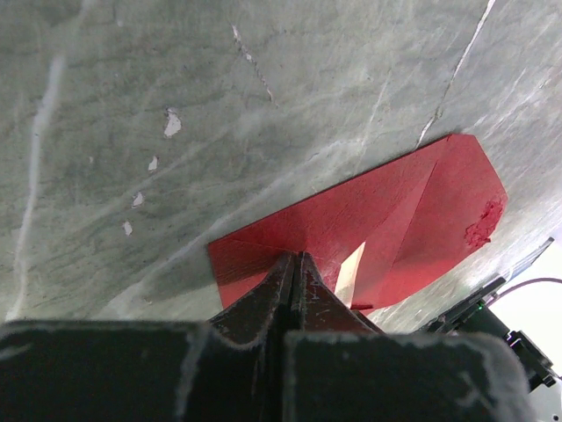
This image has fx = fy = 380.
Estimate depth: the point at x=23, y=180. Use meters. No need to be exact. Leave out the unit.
0.08
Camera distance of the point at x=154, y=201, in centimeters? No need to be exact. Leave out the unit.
10
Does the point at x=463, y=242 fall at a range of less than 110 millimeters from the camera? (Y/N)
N
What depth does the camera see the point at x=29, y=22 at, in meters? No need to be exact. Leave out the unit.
0.06
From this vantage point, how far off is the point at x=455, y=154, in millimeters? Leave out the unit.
172
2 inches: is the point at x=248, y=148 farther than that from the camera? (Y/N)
Y
